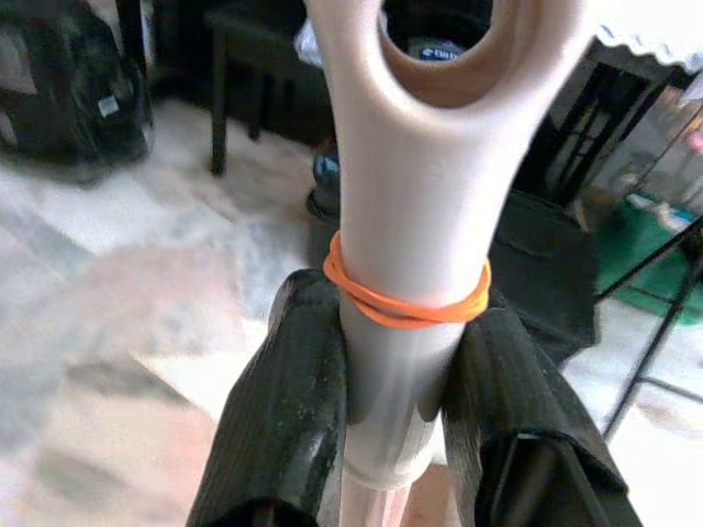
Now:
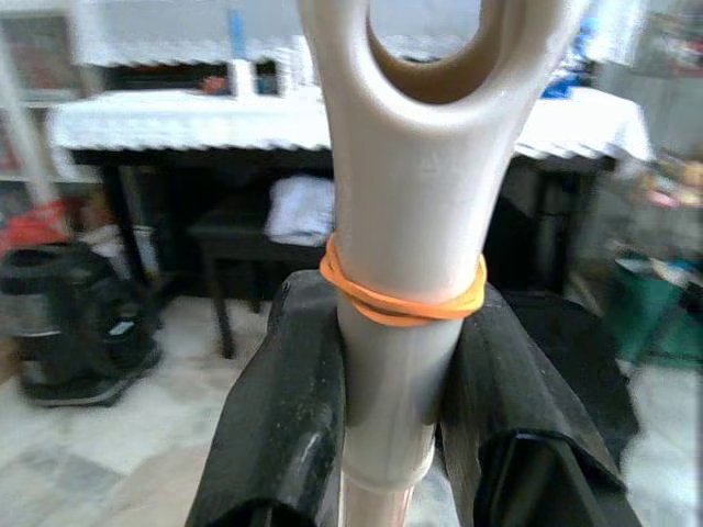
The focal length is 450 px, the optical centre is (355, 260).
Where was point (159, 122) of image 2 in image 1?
out of view
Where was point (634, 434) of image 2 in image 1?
[589, 344]
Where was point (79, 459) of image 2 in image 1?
[50, 229]
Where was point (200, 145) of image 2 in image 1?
out of view
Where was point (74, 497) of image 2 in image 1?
[42, 262]
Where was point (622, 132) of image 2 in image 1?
out of view
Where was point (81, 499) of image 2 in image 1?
[50, 265]
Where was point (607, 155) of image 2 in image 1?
[683, 70]
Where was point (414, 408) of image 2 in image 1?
on the gripper
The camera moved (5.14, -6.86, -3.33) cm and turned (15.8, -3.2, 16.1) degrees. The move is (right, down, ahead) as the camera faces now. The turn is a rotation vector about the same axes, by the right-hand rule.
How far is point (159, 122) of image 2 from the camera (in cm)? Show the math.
Match in image 1: out of view, so can't triangulate
Estimated depth ≈ 111.4 cm
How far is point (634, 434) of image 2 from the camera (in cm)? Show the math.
Match in image 1: (589, 344)
Lens distortion: small
With the camera's turn undone = (589, 344) rotated by (-15.8, 3.2, -16.1) degrees = (675, 403)
Disparity in x = 675 - 634 = 41 px
Pixels from centre = 675 - 355 = 320 px
Depth = (focal length * move right - pixels from centre * move ahead) / disparity = (450 * 5.14 - 320 * (-3.33)) / 41 = (2313 - (-1065.6)) / 41 = 3378.6 / 41 = 82.4 cm
